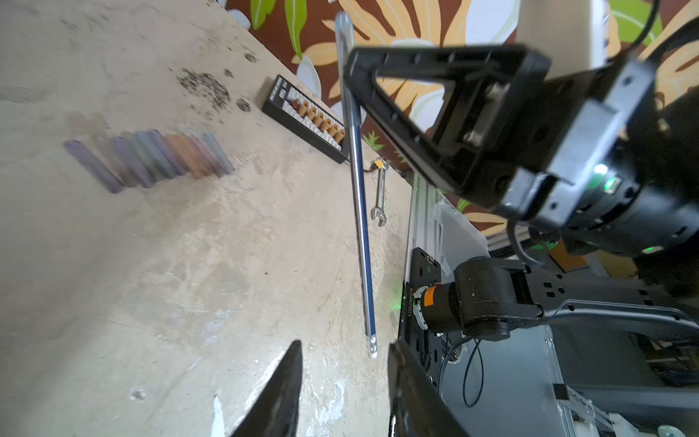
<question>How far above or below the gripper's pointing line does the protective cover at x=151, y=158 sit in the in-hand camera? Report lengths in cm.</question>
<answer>2.9 up</answer>
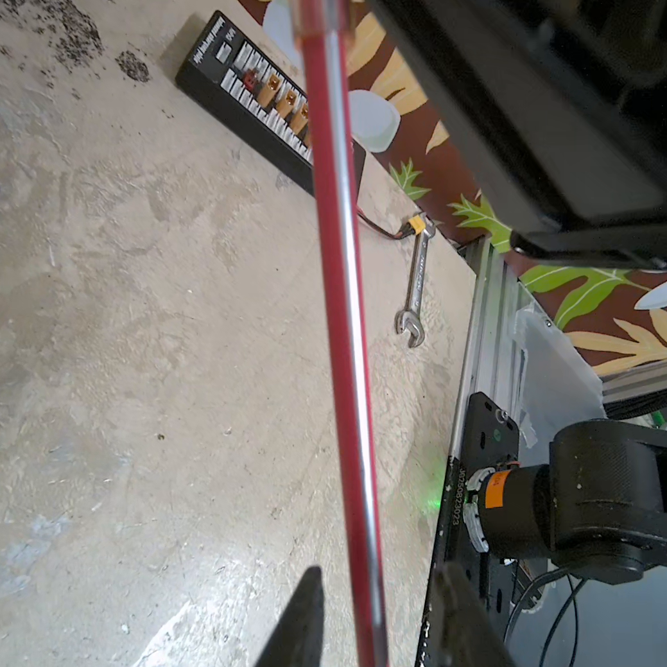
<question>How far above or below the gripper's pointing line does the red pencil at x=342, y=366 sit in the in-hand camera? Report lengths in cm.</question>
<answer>5.7 up</answer>
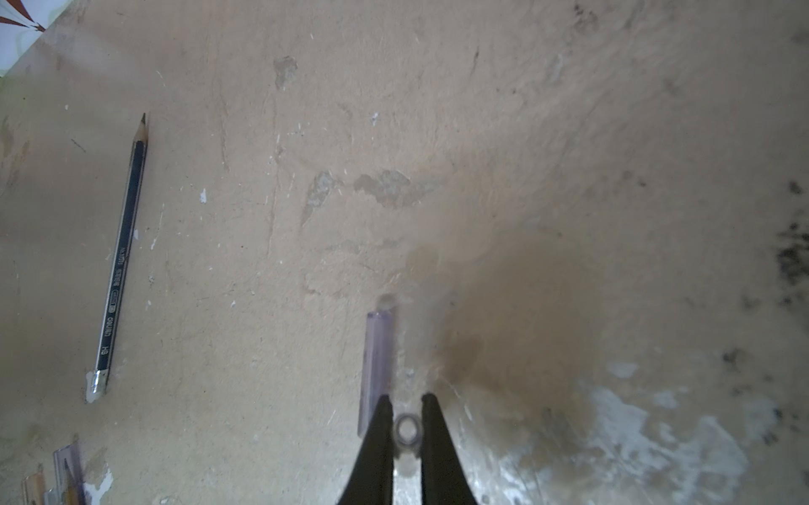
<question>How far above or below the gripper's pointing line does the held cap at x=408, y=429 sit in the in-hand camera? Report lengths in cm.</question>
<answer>2.5 down</answer>
